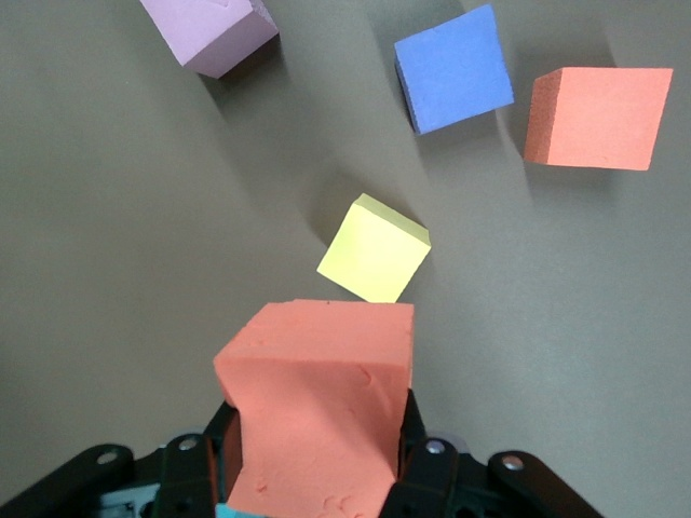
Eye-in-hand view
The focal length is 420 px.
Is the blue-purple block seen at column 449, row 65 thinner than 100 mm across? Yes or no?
Yes
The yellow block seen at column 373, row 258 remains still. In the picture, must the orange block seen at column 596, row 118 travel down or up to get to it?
Down
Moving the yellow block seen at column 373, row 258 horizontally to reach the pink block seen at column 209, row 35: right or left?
Left
